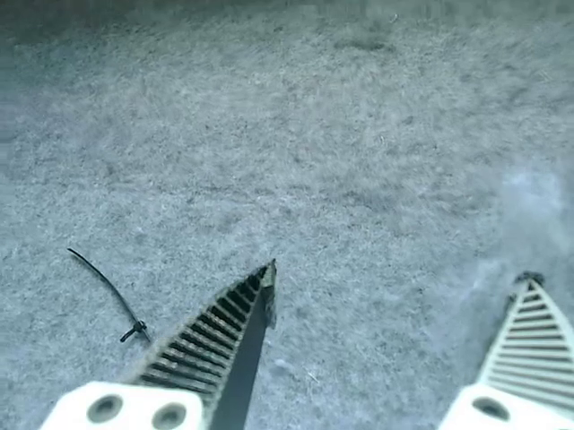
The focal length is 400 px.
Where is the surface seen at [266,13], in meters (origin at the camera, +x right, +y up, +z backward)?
(-0.015, 0.154, -0.312)

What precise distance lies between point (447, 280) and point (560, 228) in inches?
2.25

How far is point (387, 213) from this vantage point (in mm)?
212

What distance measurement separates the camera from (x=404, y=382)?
0.17 metres

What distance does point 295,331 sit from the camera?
194 mm

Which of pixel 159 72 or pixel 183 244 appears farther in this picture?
pixel 159 72

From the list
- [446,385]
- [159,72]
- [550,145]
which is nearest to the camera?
[446,385]

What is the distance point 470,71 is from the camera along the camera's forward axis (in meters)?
0.24

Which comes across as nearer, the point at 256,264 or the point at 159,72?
the point at 256,264

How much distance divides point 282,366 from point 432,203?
0.362 ft

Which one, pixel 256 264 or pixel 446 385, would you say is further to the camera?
pixel 256 264

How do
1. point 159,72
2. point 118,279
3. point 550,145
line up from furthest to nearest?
point 159,72 → point 118,279 → point 550,145

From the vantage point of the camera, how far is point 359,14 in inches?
11.28

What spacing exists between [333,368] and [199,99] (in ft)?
0.66

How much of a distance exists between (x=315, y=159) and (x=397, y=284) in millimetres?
88

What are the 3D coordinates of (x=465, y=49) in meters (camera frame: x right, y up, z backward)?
(0.110, 0.101, -0.250)

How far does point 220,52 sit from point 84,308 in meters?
0.20

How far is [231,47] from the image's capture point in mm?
304

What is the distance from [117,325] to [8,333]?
7.0cm

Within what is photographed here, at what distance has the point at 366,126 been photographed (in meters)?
0.24

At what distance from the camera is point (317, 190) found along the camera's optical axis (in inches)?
9.01

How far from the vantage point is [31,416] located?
0.21 m

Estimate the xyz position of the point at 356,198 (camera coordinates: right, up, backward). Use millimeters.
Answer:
(38, 9, -220)
